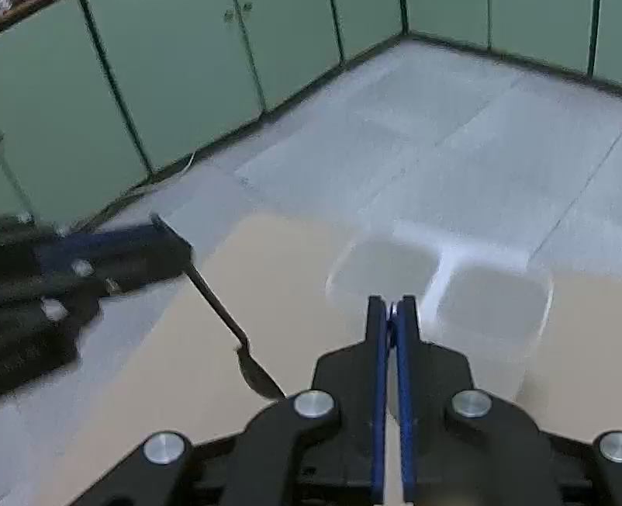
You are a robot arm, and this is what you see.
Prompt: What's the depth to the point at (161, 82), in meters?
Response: It's 1.45 meters away.

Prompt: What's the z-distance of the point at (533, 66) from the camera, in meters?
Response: 1.71 meters, roughly.

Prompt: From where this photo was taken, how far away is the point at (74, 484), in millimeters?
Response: Roughly 391 millimeters from the viewpoint.

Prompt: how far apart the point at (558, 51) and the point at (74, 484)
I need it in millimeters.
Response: Roughly 1937 millimeters in a straight line.

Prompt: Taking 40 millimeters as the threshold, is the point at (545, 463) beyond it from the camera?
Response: yes

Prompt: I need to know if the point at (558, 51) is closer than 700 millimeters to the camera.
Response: no

